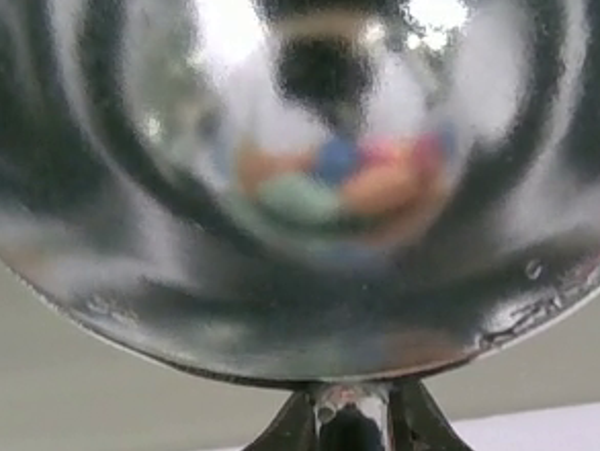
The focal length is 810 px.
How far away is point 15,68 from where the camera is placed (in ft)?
0.233

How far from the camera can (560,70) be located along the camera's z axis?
0.069 m

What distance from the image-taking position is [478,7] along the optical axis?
66 millimetres

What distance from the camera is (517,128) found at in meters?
0.072

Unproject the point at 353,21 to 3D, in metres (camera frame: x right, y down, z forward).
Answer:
(0.005, -0.017, 0.067)

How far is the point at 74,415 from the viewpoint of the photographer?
41.0cm

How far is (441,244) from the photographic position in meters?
0.080

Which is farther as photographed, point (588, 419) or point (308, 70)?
point (588, 419)

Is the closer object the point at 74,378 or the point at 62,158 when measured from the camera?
the point at 62,158

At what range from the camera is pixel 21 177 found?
0.253 ft

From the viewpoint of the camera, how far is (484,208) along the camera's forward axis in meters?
0.077

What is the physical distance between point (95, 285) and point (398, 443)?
4.5cm

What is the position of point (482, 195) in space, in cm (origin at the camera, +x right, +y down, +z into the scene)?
(1.8, -0.3, 7.6)

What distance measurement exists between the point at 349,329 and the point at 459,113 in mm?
28

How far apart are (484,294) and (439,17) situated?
0.031 m

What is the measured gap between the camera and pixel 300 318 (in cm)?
8.6

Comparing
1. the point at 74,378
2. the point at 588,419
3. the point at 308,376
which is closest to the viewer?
the point at 308,376

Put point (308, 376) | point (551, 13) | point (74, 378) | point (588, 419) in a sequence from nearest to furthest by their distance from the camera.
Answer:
point (551, 13)
point (308, 376)
point (74, 378)
point (588, 419)

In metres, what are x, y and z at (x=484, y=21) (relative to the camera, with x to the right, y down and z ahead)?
(0.016, -0.017, 0.067)

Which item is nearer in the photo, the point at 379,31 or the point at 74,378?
the point at 379,31

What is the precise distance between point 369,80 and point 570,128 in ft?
0.063

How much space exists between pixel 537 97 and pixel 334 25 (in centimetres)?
1.9

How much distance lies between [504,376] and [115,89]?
400 mm
